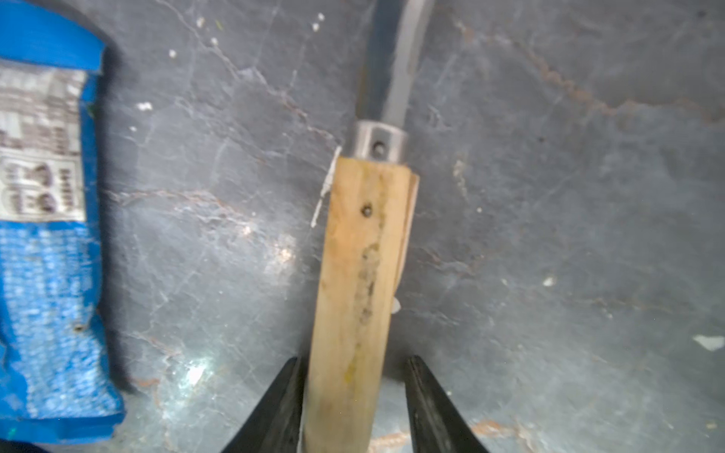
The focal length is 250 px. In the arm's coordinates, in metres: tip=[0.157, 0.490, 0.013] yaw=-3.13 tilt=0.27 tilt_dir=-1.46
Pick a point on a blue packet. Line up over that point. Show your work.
Blue packet: pixel (61, 403)
Where the gripper would land: (357, 367)
Offset right in the picture ≈ -0.101 m
Offset up in the picture ≈ -0.005 m
Picture right, in the arm's axes = (cos(yaw), sin(yaw)) = (cos(-3.13), sin(-3.13)) = (-1.000, -0.012)
Picture up, in the arm's axes = (-sin(yaw), cos(yaw)) = (0.012, -1.000)
Move = offset right · picture right + offset up · picture up = -0.101 · (-1.000, -0.012) + (-0.005) · (0.012, -1.000) = (0.101, 0.006) m
New position = tip + move = (0.157, 0.490) + (0.101, 0.006) = (0.258, 0.496) m
Distance to move = √(0.101² + 0.006²) = 0.101 m
Lined up already (within 0.02 m)? 0.101 ≥ 0.02, so no
